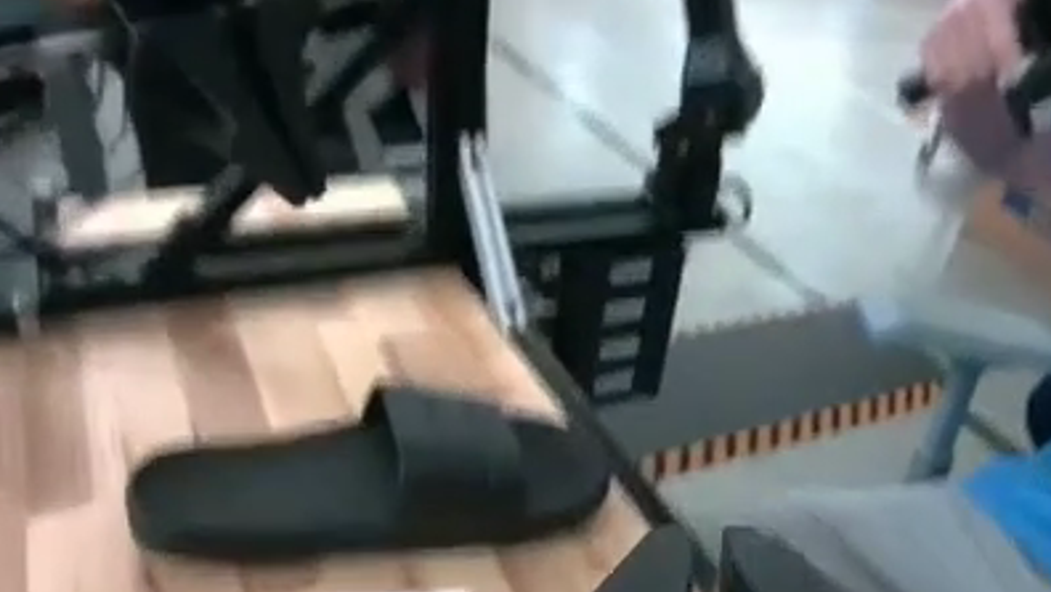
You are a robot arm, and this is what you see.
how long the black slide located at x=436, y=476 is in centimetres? Approx. 25.4 cm.
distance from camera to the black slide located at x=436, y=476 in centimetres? Approx. 45.0 cm.
